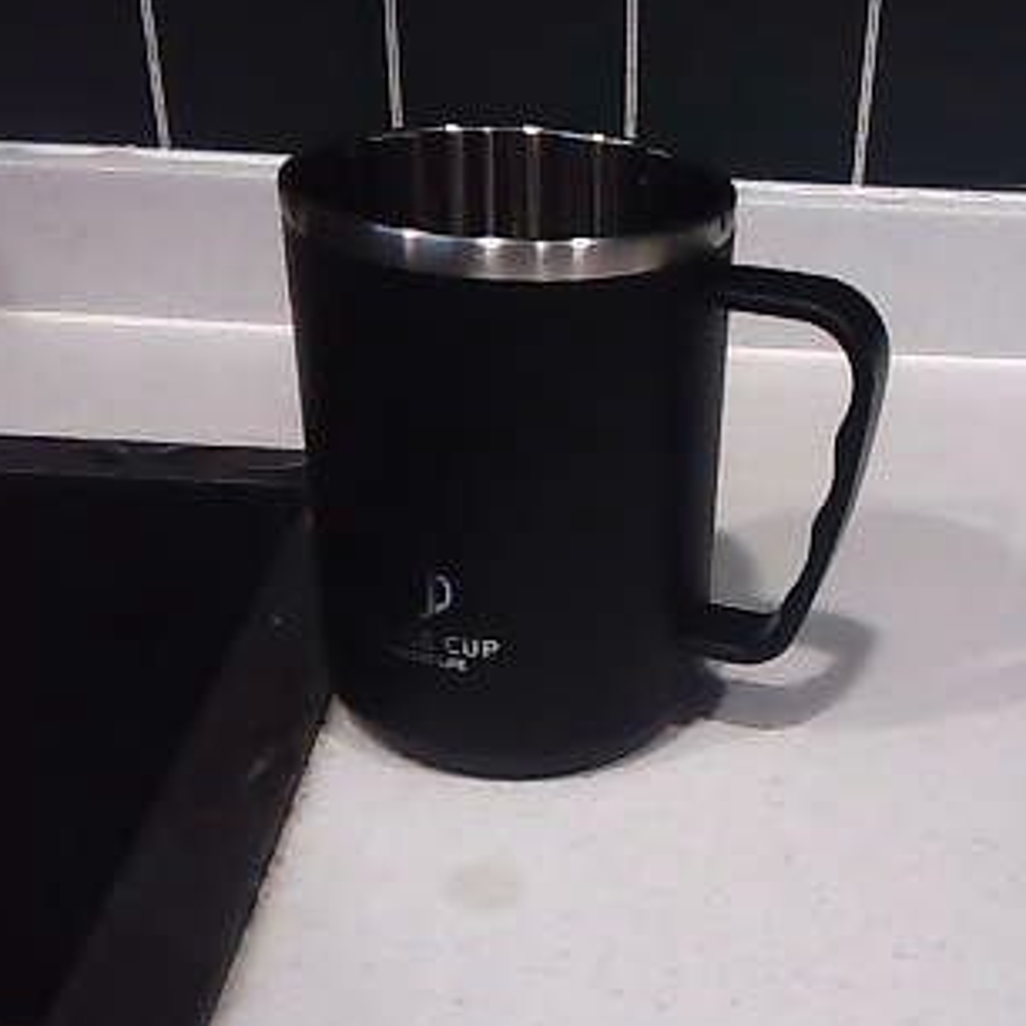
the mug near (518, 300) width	11.0 cm
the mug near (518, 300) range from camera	26.1 cm
